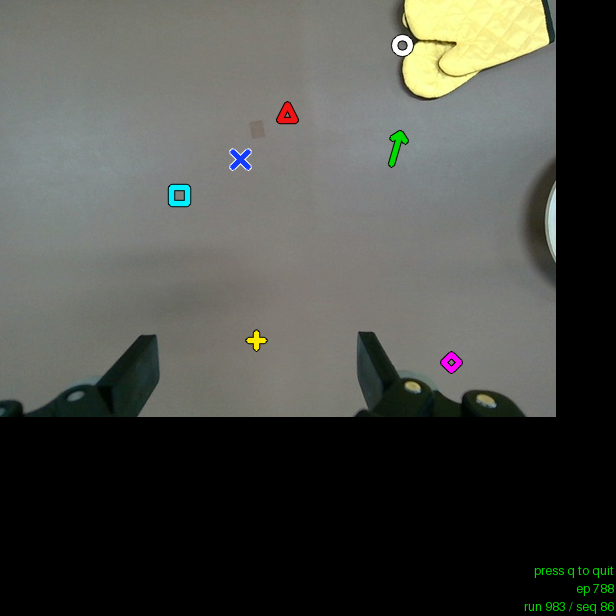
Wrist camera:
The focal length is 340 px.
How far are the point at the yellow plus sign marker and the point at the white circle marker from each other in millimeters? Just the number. 592
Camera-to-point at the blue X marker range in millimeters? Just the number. 604
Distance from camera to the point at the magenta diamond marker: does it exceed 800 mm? no
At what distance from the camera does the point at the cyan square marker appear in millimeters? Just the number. 613
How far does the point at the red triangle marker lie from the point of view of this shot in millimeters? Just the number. 595
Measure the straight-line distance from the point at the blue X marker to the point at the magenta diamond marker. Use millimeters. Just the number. 543
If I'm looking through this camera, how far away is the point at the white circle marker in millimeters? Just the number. 579
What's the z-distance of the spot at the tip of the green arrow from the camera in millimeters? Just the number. 592
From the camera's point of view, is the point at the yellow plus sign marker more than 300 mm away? yes
